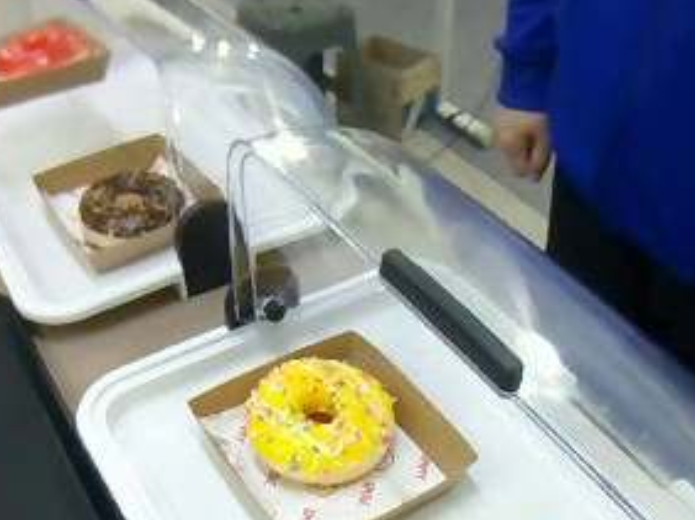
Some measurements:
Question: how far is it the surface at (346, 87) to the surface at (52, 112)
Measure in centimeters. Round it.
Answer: That's roughly 197 cm.

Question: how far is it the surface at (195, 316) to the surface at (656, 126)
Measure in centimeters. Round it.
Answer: That's roughly 41 cm.

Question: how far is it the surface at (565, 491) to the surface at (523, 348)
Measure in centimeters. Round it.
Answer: That's roughly 21 cm.

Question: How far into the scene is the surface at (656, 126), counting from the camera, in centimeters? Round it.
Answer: About 72 cm.

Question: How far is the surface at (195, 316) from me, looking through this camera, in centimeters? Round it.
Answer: Its depth is about 67 cm.

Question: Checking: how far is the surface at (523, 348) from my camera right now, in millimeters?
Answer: It's 366 mm away.

